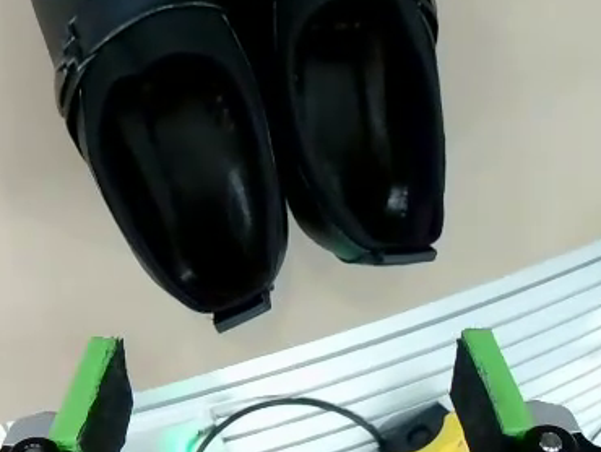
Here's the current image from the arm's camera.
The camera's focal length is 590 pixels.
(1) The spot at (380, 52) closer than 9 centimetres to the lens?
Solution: no
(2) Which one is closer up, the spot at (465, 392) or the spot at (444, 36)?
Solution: the spot at (465, 392)
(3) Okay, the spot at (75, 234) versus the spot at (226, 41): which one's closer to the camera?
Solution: the spot at (226, 41)
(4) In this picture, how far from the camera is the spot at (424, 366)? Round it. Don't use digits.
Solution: fifty-five centimetres
